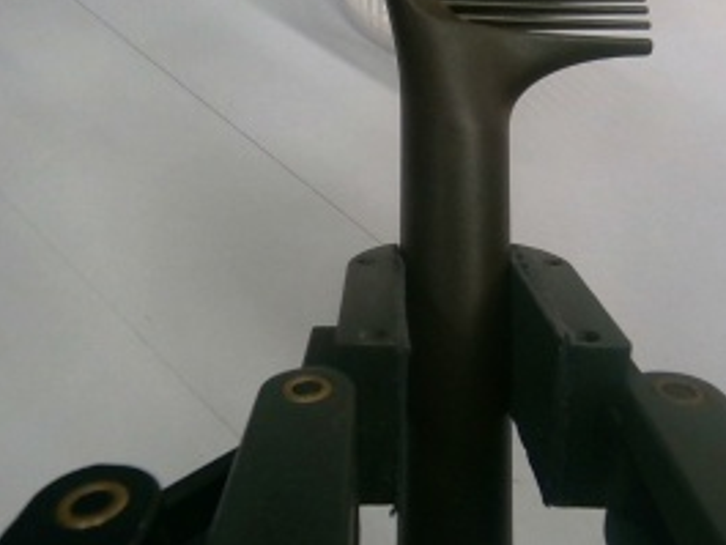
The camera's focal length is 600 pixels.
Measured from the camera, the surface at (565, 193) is 261 mm away.
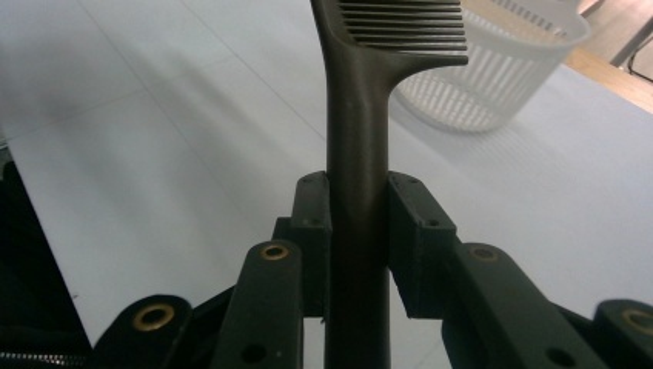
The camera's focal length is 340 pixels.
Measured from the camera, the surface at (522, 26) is 281 mm away.
